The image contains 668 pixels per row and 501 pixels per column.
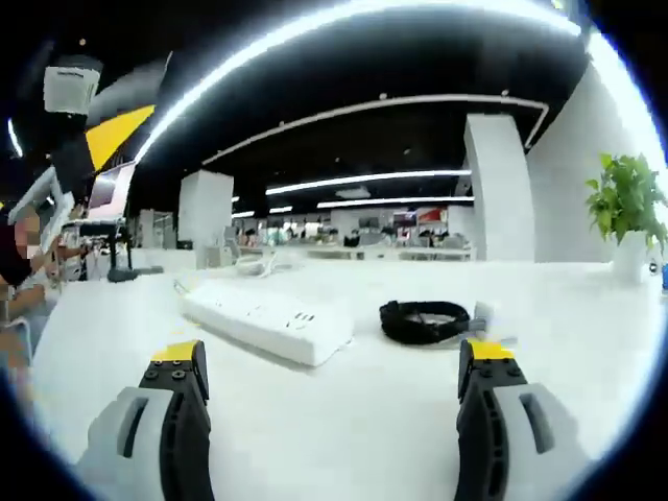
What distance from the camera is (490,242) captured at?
211.0 centimetres

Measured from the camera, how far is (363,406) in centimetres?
9.9

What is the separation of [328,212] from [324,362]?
474.1 cm

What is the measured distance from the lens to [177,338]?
0.167 metres

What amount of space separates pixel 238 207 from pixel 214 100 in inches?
129.75

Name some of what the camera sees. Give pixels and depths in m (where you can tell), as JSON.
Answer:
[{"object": "desk", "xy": [344, 418], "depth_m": 0.090}, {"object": "white power strip", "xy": [266, 318], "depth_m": 0.174}, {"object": "green plant", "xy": [624, 198]}, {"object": "small white charger", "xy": [483, 313], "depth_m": 0.157}, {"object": "coiled black cable", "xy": [422, 319]}]

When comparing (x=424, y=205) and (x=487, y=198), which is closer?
(x=487, y=198)

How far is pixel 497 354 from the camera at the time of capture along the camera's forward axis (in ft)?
0.215

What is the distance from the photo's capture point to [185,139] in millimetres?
2681

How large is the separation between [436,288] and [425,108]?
2.825 m

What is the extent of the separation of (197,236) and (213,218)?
1.816 ft

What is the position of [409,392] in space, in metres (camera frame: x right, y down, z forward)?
(0.046, 0.087, 0.107)

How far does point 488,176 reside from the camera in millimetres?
2071

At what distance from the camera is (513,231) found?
1.963 metres

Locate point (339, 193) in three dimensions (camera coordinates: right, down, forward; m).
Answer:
(0.142, -1.234, 4.803)

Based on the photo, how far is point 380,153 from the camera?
360.0cm

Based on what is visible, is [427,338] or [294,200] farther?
[294,200]

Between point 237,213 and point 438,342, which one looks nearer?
point 438,342
